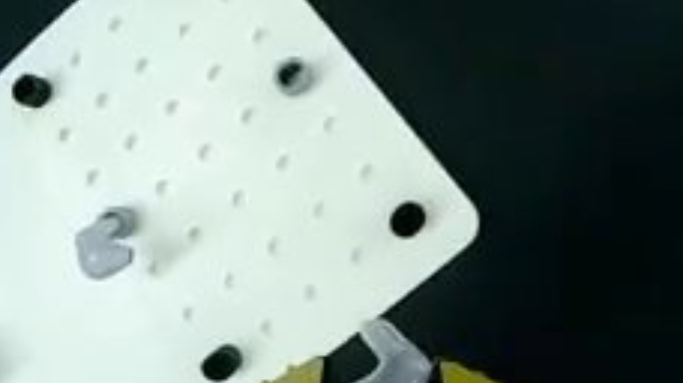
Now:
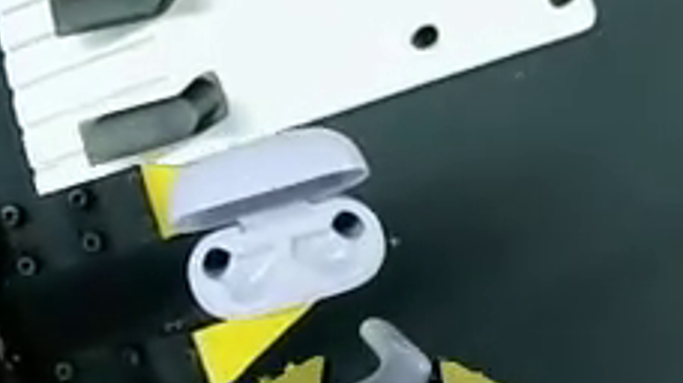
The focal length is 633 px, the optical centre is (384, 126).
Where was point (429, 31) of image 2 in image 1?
[224, 356]
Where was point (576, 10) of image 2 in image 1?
[441, 227]
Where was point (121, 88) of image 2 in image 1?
out of view
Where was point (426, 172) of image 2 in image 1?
out of view
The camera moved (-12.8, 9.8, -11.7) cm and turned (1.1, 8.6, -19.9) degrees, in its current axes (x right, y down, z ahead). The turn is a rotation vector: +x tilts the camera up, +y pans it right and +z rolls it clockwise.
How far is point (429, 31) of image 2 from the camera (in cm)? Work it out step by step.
In image 1: (224, 356)
Lens distortion: too large to triangulate
Estimated depth ≈ 30.1 cm
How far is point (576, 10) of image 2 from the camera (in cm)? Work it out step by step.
In image 1: (441, 227)
Lens distortion: too large to triangulate
Estimated depth ≈ 32.6 cm
